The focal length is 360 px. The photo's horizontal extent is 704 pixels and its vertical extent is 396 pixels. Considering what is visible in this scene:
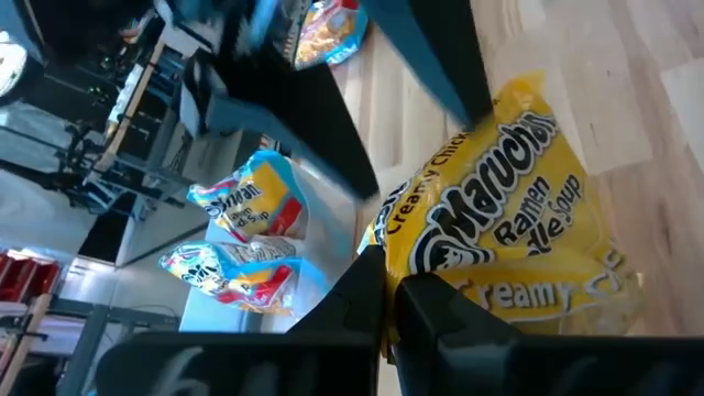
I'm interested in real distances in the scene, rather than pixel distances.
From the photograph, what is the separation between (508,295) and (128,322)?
3.454 m

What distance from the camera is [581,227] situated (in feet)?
0.397

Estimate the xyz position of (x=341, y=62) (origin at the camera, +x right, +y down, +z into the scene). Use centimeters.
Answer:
(-1.7, -18.2, 46.6)

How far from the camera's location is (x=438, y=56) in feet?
0.306

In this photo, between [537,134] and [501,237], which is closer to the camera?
[501,237]

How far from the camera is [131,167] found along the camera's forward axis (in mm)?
3337

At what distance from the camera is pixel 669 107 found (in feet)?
0.604

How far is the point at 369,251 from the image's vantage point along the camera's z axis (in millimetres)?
98

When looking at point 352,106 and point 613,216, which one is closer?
point 613,216

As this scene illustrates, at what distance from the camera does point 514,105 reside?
0.431 feet

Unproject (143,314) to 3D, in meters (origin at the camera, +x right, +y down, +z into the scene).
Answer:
(-1.691, 0.907, 2.835)

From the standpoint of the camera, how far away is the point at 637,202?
0.178 m

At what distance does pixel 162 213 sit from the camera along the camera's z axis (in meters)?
4.144

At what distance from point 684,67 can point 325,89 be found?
0.190 m

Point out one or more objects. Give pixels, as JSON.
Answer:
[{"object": "silver packets", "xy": [248, 238]}]

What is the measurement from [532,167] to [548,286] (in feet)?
0.132

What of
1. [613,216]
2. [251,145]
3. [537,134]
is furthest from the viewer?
[251,145]

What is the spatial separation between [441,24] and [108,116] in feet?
13.312
